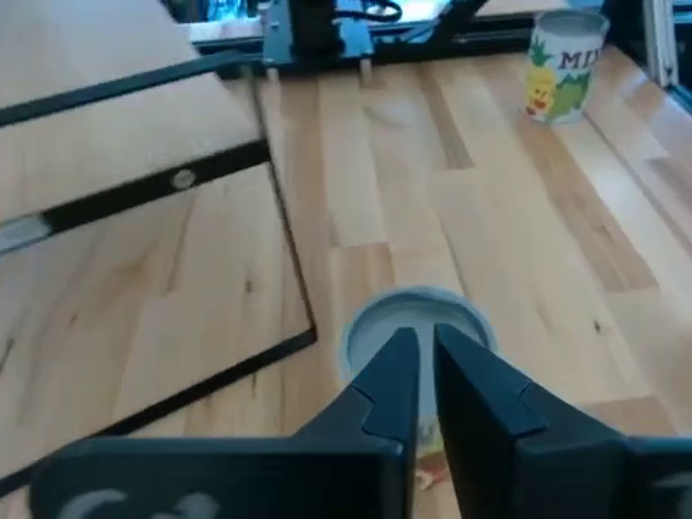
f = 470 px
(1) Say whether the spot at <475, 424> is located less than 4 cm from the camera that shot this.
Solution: No.
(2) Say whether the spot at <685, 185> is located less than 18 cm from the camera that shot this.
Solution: No.
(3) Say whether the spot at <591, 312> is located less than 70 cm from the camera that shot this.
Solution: Yes.
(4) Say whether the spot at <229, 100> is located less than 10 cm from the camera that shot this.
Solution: No.
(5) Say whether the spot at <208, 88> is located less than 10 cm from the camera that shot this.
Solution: No.
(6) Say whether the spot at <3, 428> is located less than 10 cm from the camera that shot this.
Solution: No.
